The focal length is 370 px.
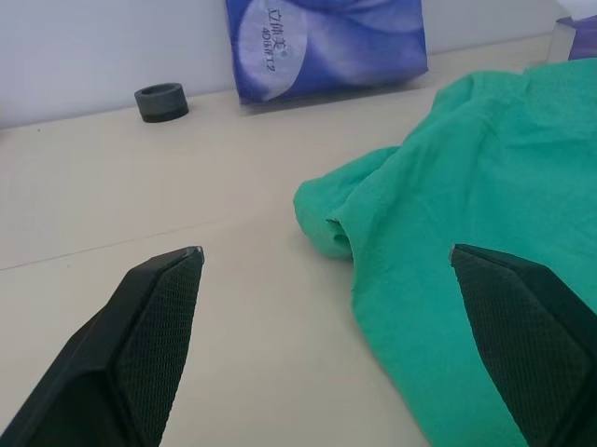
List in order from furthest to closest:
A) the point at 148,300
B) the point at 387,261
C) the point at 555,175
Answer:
the point at 555,175 → the point at 387,261 → the point at 148,300

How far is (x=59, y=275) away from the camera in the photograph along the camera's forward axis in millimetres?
230

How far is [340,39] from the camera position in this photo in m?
0.419

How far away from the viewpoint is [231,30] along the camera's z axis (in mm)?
404

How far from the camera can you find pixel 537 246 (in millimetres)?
178

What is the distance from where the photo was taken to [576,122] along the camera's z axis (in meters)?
0.220

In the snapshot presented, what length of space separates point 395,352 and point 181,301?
9.5 centimetres

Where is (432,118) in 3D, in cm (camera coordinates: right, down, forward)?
(8.0, -6.4, 22.0)

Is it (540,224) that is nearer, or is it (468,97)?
(540,224)

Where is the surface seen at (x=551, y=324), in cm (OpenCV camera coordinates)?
(4.4, 1.7, 6.4)

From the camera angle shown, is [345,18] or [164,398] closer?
[164,398]

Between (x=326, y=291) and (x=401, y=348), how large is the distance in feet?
0.180

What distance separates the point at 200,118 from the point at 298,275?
1.076ft

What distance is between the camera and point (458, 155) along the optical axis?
0.636ft

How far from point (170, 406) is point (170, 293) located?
0.024m

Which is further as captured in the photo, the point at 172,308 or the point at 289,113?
the point at 289,113

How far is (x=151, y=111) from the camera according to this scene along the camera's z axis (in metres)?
0.458

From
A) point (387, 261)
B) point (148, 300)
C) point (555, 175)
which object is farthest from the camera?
point (555, 175)

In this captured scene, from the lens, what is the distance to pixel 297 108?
45.7 centimetres

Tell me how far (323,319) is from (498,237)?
0.319 feet

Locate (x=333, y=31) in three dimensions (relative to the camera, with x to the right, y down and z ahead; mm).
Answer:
(40, -221, 416)

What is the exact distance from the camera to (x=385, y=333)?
0.152m
